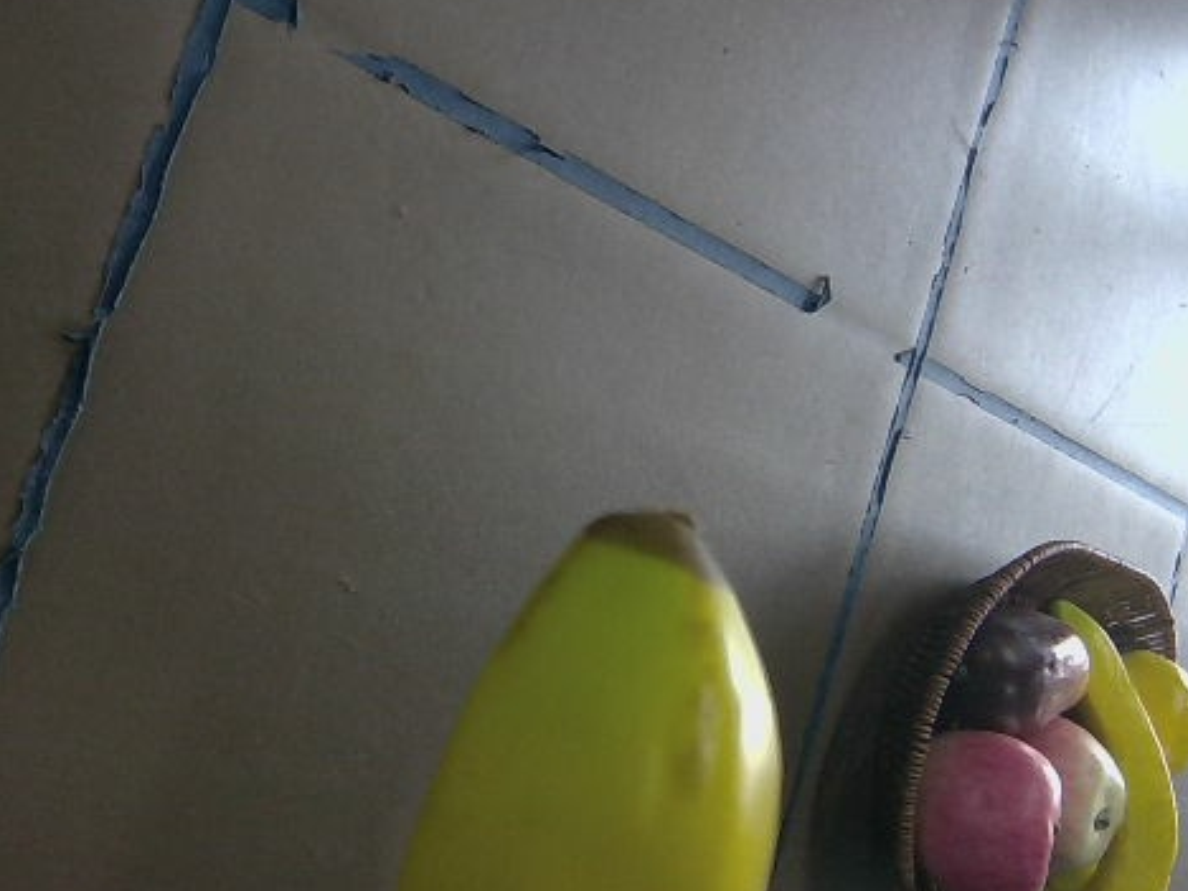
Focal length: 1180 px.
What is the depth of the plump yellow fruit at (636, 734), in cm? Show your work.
Real size ≈ 4.4 cm
Edges: (455, 734), (778, 734)
Apparent size = 778 − 455 = 323 px
Distance = focal length × real size / apparent size = 1180 × 4.4 / 323 = 16.1 cm
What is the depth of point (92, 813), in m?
0.34
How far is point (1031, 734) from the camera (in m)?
0.60
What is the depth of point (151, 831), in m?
0.36
